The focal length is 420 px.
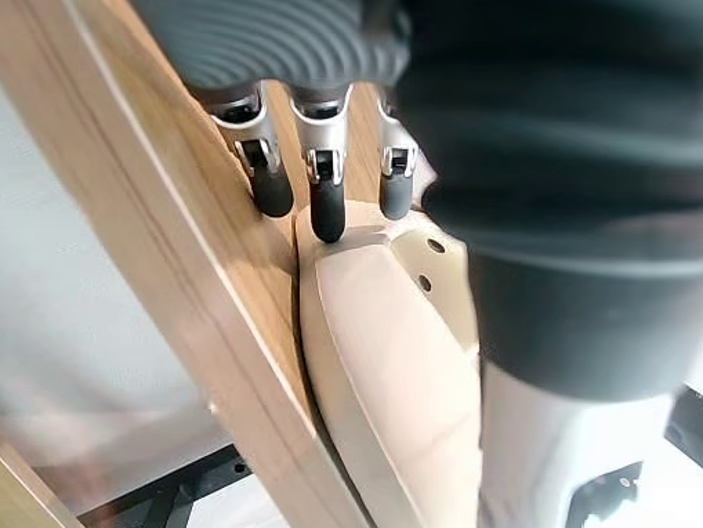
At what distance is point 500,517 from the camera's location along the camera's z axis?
0.219 ft

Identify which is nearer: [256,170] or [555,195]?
[555,195]

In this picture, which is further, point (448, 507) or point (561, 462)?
point (448, 507)

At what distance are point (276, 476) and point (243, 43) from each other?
3.24 inches

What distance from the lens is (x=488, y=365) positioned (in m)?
0.064

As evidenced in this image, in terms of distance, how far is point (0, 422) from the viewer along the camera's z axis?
12.34 inches

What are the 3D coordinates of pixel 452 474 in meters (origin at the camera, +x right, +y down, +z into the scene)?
(0.022, 0.046, 0.088)

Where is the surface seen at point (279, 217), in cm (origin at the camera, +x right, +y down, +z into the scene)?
(-2.3, -1.5, 13.8)

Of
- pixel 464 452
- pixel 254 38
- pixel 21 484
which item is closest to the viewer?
pixel 254 38

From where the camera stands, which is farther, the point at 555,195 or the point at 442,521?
the point at 442,521

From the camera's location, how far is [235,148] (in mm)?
116

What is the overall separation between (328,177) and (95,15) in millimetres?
75

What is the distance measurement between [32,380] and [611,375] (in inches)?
14.94

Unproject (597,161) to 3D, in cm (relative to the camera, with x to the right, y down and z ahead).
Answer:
(2.6, -1.1, 4.5)

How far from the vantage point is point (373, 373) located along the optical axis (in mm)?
94

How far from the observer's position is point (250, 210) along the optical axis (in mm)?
115

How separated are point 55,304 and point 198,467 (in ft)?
0.558

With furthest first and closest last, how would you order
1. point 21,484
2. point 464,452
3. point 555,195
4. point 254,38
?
1. point 21,484
2. point 464,452
3. point 254,38
4. point 555,195

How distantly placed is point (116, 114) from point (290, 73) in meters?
0.031

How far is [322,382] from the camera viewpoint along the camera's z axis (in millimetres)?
97

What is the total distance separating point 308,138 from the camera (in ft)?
0.398

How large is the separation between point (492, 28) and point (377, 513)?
0.087m

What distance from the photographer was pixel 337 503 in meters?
0.087
